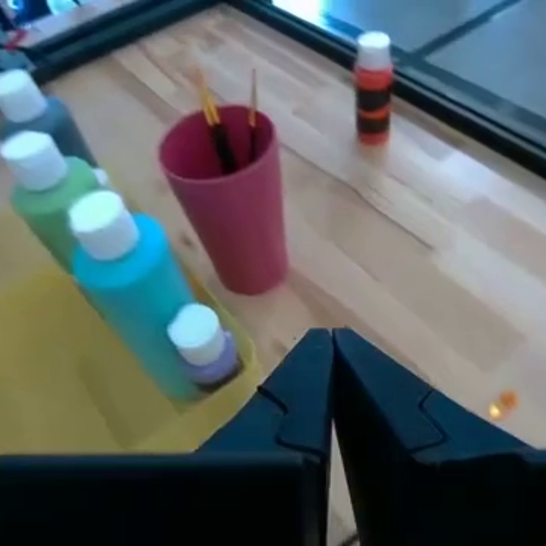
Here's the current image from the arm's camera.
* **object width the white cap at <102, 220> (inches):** 1.1
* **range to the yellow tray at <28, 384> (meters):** 0.365
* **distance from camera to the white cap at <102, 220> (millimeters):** 223
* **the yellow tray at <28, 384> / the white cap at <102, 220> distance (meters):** 0.210
